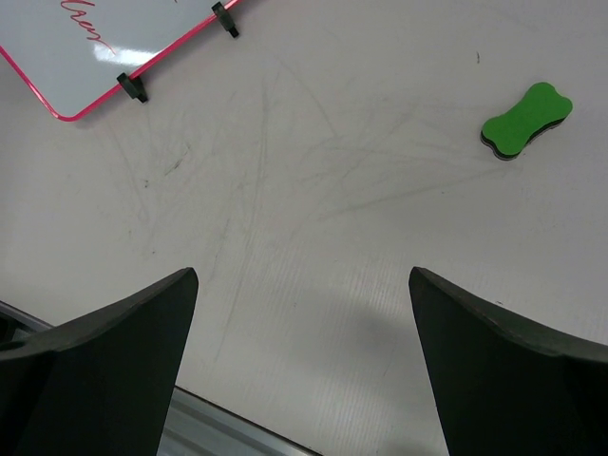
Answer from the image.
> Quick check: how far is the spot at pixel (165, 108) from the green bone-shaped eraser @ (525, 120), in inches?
16.1 in
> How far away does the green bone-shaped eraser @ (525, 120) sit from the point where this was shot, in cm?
32.9 cm
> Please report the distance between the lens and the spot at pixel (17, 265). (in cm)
49.9 cm
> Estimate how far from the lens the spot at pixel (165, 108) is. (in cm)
47.3 cm
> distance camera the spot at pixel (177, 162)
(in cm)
45.2 cm
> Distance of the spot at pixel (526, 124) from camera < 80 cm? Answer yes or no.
yes
